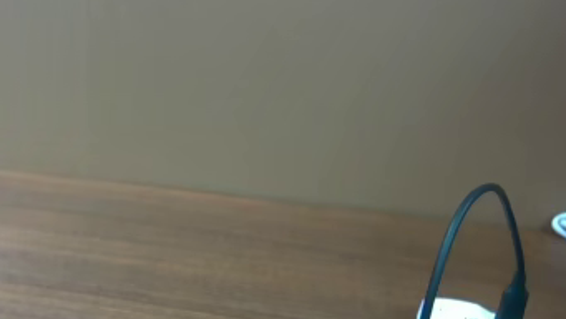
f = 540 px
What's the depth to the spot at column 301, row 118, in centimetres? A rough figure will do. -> 62 centimetres
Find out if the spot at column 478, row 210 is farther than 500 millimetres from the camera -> yes
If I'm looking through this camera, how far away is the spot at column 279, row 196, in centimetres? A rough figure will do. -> 65 centimetres
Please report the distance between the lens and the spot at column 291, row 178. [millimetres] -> 647 millimetres
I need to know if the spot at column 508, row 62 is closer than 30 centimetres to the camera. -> no
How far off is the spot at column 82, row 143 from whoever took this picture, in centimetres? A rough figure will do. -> 63 centimetres
